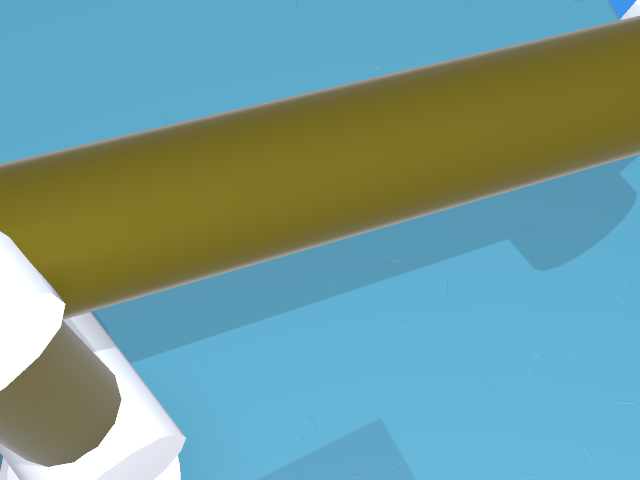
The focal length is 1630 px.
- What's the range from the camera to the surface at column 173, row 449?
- 0.667 m
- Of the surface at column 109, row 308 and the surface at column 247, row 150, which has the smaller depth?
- the surface at column 247, row 150
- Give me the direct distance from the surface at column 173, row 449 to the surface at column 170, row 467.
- 0.090 m
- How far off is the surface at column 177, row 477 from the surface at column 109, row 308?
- 0.107 m
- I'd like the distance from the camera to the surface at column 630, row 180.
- 0.865 m
